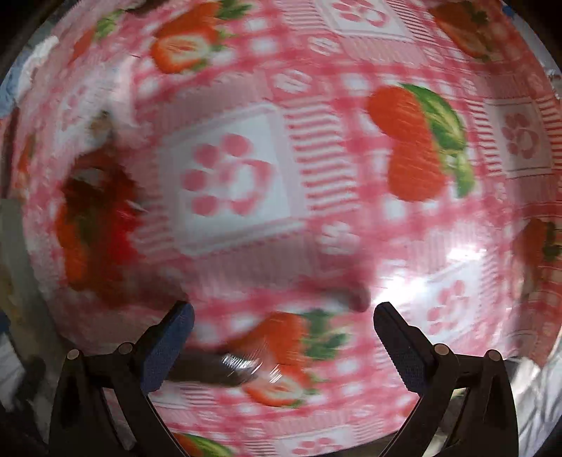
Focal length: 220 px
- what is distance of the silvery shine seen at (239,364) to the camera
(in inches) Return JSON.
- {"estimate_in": 4}
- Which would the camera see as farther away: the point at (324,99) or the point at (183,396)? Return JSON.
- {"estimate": "point at (183,396)"}
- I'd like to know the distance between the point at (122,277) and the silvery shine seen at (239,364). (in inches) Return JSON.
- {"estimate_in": 3}
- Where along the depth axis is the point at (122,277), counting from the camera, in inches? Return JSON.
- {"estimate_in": 3}
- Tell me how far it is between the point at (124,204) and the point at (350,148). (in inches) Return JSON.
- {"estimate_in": 4}
